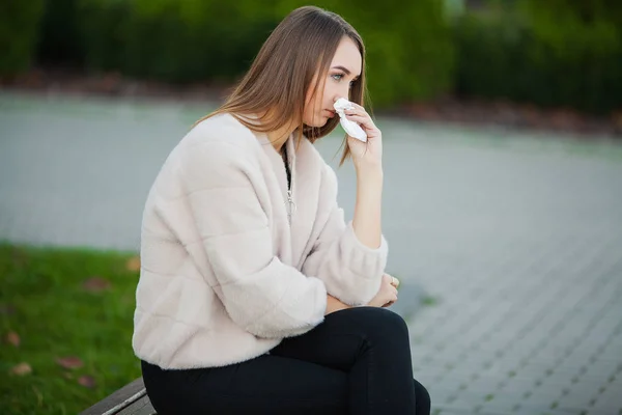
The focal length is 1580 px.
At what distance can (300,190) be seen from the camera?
16.3ft

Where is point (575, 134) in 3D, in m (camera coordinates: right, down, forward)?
(3.61, -1.00, 21.54)

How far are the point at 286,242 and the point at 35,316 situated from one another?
12.5 feet

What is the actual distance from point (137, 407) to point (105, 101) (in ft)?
61.3

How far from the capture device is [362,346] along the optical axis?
4432 millimetres

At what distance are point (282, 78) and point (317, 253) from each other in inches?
23.5

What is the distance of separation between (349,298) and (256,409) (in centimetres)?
56

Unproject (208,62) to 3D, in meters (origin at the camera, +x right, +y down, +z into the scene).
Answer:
(-1.65, -2.34, 25.53)

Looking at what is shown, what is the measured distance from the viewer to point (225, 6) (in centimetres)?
2570

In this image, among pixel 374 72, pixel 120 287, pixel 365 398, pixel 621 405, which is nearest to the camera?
pixel 365 398

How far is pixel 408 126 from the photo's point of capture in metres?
21.7

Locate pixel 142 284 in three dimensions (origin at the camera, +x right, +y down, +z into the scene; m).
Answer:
(-0.48, 0.22, 4.48)

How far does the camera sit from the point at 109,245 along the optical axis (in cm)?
1127

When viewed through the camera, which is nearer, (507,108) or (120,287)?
(120,287)

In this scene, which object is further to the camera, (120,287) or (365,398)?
(120,287)

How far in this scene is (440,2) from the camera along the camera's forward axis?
24006 mm

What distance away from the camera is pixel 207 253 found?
4311mm

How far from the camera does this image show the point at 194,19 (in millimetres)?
25507

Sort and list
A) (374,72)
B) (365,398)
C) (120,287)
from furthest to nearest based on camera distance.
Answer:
1. (374,72)
2. (120,287)
3. (365,398)

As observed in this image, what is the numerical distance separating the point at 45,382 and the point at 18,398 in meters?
0.34

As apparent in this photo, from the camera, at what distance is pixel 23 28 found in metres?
25.1

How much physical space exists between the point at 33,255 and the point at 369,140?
5670mm
